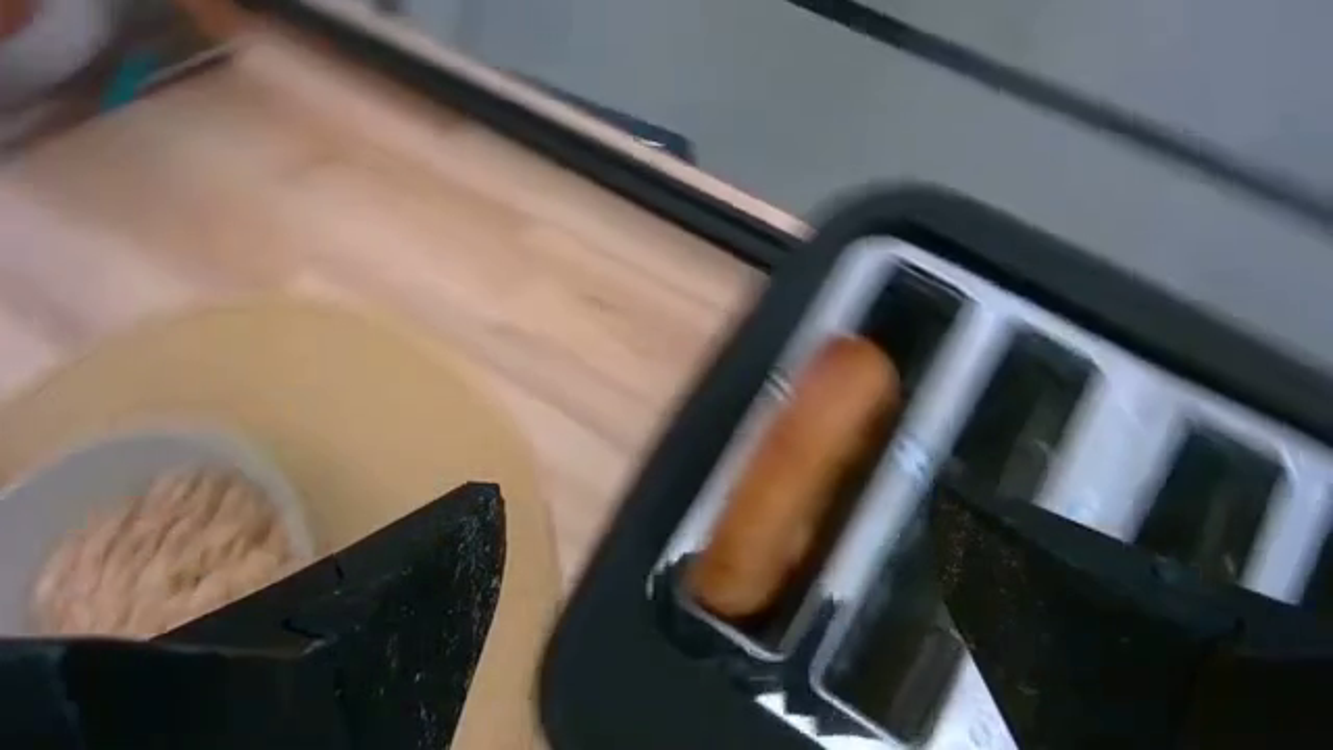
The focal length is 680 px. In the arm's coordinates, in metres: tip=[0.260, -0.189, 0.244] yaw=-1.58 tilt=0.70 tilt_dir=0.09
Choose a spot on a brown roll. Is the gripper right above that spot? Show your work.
Brown roll: at (796, 478)
Going straight down, the gripper lands at: (723, 547)
Offset right in the picture ≈ 0.021 m
Offset up in the picture ≈ 0.018 m
Picture right, in the arm's axes = (cos(yaw), sin(yaw)) = (cos(-1.58), sin(-1.58)) = (-0.009, -1.000)
Picture up, in the arm's axes = (-sin(yaw), cos(yaw)) = (1.000, -0.009)
Move = offset right * picture right + offset up * picture up = 0.021 * (-0.009, -1.000) + 0.018 * (1.000, -0.009) = (0.018, -0.021) m
Target = tip + move = (0.260, -0.189) + (0.018, -0.021) = (0.278, -0.210) m
Distance to move = sqrt(0.018^2 + (-0.021)^2) = 0.028 m
Lined up (within 0.02 m)? 0.028 >= 0.02, so no
